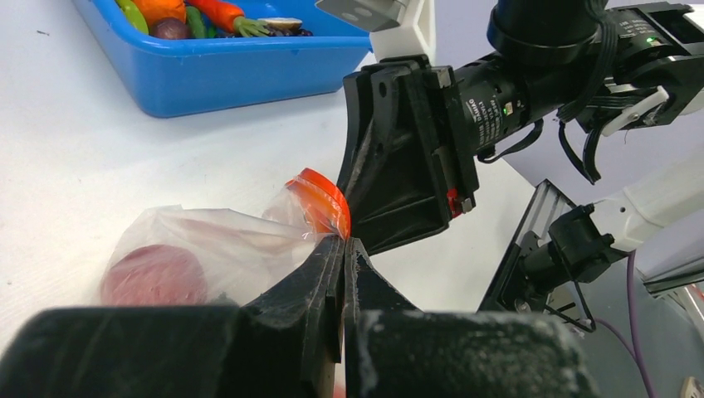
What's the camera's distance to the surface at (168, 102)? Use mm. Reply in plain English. The surface at (168, 102) appears at a camera distance of 417 millimetres.
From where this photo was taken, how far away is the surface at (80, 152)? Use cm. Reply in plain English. Measured from the camera, the surface at (80, 152) is 37.1 centimetres away.
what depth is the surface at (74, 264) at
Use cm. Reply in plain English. Measured from the camera, the surface at (74, 264) is 31.0 centimetres away.
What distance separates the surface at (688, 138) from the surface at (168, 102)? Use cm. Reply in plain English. Between the surface at (688, 138) and the surface at (168, 102), the distance is 83.5 centimetres.
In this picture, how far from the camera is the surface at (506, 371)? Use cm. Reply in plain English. From where the picture was taken, the surface at (506, 371) is about 3.0 centimetres away.
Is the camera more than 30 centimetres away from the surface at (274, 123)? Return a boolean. True
